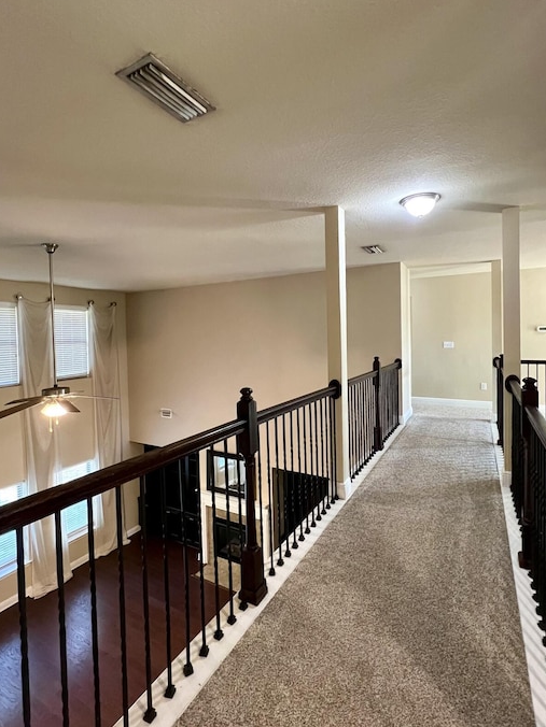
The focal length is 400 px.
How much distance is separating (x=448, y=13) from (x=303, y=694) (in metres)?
2.46

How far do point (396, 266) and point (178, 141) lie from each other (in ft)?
14.7

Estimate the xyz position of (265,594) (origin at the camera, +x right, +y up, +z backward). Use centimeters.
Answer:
(-4, -120, -214)

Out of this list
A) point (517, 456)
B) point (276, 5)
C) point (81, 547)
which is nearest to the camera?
point (276, 5)

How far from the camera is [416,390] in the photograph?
26.8 ft

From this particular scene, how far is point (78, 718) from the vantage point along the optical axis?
388 centimetres

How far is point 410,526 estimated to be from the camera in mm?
2837

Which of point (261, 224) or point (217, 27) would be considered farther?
point (261, 224)

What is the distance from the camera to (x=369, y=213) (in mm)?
3383

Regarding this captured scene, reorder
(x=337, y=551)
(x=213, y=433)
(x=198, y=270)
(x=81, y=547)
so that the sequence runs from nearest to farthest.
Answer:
(x=213, y=433) → (x=337, y=551) → (x=198, y=270) → (x=81, y=547)

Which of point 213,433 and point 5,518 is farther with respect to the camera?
point 213,433

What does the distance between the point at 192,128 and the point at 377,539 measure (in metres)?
2.67

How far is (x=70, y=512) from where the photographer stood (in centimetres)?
693

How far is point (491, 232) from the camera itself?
416 cm

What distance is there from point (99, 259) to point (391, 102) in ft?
13.6

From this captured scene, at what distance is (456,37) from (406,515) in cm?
281

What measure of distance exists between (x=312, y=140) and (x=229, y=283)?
521 centimetres

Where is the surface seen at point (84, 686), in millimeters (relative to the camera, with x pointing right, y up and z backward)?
(-1993, -3391, -4302)

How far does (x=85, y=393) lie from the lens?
23.8 ft

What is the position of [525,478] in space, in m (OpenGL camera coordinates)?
(1.49, -0.67, -2.44)

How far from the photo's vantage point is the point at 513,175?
8.75ft

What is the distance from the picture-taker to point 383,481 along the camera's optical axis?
12.0 ft

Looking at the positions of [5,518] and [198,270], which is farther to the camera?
[198,270]
